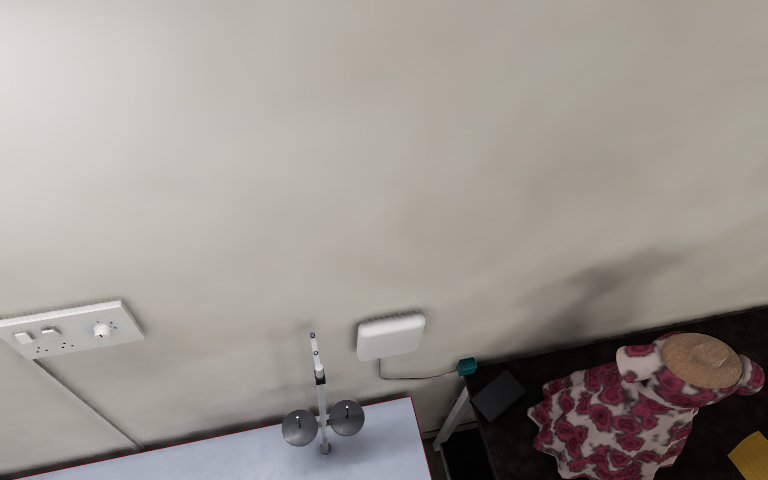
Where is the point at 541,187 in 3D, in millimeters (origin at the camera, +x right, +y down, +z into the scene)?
(278, -93, 1067)

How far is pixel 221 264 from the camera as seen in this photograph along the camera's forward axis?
104.5 centimetres

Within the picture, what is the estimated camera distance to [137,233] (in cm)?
91.5

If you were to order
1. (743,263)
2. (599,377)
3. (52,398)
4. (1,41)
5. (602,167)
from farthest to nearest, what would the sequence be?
1. (743,263)
2. (599,377)
3. (52,398)
4. (602,167)
5. (1,41)

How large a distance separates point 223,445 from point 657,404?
1213 mm

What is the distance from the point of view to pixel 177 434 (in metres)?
1.800

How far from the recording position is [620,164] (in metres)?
1.061

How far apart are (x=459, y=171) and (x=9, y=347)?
88.6cm

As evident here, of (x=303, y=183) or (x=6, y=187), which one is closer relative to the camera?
(x=6, y=187)

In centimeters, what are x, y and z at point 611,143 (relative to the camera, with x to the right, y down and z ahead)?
(37.5, -15.9, 99.9)

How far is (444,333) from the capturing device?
5.193 feet

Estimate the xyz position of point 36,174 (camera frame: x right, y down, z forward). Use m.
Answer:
(-0.438, -0.083, 0.763)

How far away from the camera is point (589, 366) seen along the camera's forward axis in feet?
6.153

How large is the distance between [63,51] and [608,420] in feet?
4.462

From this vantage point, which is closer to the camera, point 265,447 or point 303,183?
point 303,183

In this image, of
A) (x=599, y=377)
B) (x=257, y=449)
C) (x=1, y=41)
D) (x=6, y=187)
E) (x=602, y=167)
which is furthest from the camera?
(x=257, y=449)

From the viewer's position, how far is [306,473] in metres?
1.792

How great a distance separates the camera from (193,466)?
70.14 inches

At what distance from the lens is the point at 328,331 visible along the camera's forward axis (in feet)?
4.588

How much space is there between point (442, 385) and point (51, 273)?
1334 millimetres

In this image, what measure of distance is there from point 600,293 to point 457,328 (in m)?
0.389

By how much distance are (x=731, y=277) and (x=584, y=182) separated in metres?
0.919

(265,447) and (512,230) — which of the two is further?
(265,447)
